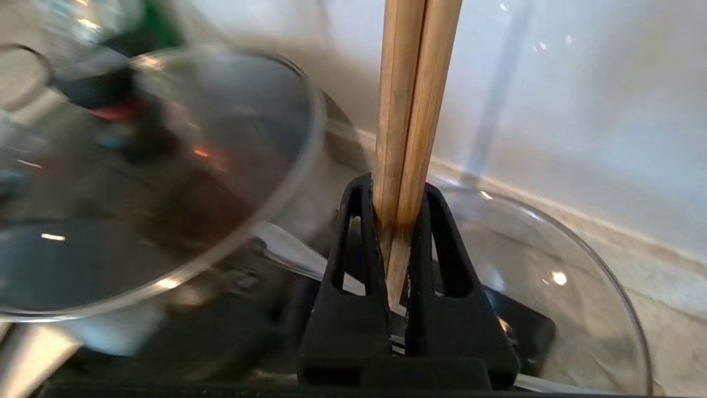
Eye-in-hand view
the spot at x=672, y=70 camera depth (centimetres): 19.4
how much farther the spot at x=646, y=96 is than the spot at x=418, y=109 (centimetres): 11.5
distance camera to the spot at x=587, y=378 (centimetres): 24.0
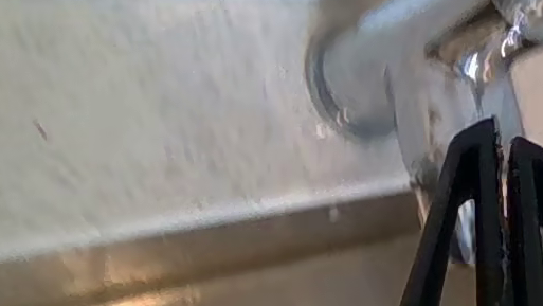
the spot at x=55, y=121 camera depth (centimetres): 26.0
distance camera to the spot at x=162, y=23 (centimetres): 28.7
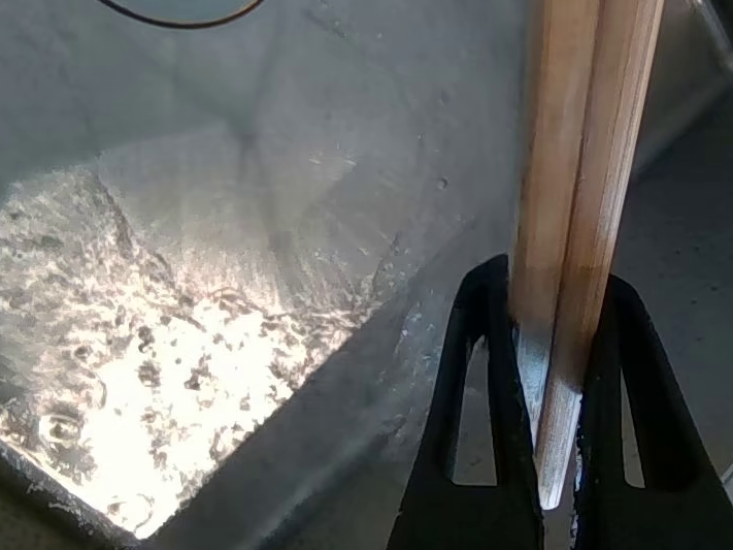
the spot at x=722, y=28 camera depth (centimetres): 41.2
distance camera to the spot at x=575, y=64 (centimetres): 8.8
